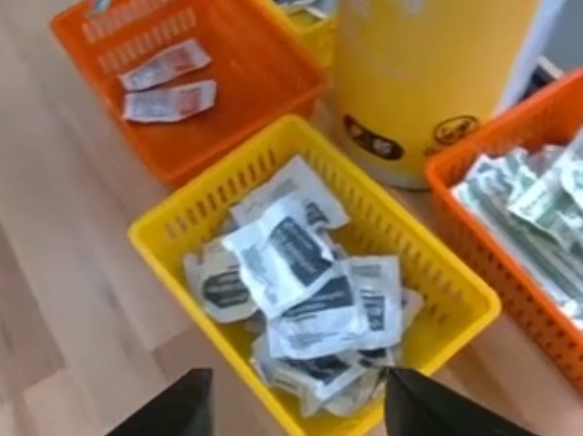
- tool tip to the yellow basket at <171, 233>: 22.2 centimeters.
- pre-approach fingertip alignment for the orange basket at <582, 99>: 16.8 centimeters to the right, then 4.0 centimeters up.
- gripper tip distance to the white sachet at <182, 59>: 35.4 centimeters.
